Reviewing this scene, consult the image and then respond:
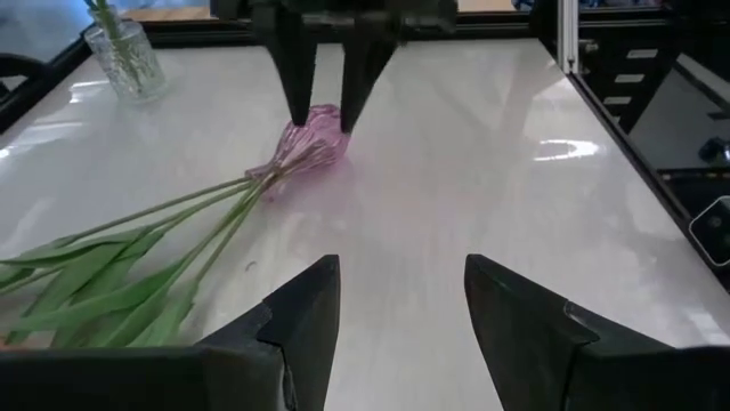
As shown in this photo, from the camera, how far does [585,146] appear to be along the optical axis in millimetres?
401

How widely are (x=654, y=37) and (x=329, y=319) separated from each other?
731 millimetres

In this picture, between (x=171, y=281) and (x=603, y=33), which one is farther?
(x=603, y=33)

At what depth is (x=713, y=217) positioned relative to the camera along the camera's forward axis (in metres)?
0.29

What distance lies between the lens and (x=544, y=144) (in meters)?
0.41

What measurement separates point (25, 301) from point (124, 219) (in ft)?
0.30

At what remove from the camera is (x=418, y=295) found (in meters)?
0.29

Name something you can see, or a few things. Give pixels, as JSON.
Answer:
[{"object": "toppled pink glass vase", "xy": [310, 144]}]

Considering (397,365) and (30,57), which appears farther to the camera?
(30,57)

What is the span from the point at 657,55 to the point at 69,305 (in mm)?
822

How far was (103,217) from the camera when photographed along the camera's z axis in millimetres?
347

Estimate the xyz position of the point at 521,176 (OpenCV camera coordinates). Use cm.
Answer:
(15.5, -3.3, 37.2)

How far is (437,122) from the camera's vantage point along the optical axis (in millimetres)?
439

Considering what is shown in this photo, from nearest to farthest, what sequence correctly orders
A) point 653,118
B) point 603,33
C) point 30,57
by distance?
point 30,57, point 603,33, point 653,118

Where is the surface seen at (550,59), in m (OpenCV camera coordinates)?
(0.266, -0.218, 0.537)

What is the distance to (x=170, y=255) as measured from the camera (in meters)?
0.32

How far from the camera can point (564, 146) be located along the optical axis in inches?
15.85

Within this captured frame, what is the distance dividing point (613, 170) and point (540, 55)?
25.5 centimetres
